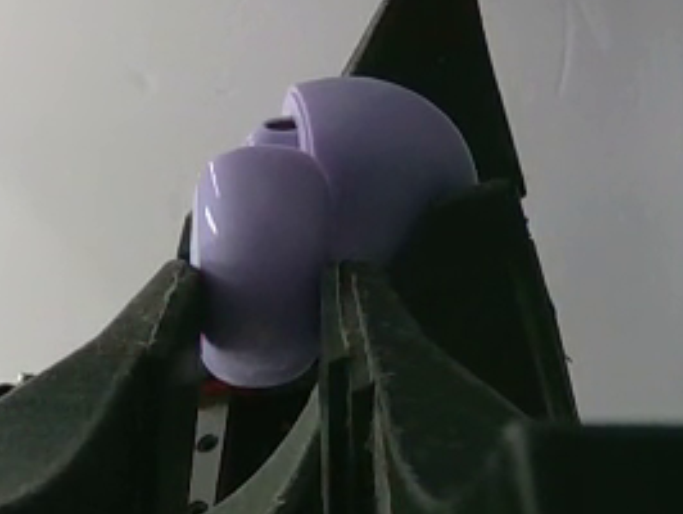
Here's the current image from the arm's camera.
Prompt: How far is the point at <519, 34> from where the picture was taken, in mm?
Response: 749 mm

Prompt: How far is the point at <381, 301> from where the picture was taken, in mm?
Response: 124 mm

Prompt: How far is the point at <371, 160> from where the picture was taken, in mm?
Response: 162 mm

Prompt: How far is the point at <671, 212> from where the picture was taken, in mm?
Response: 763 mm

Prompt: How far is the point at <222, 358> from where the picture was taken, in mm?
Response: 148 mm

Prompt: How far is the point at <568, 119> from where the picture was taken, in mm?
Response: 759 mm

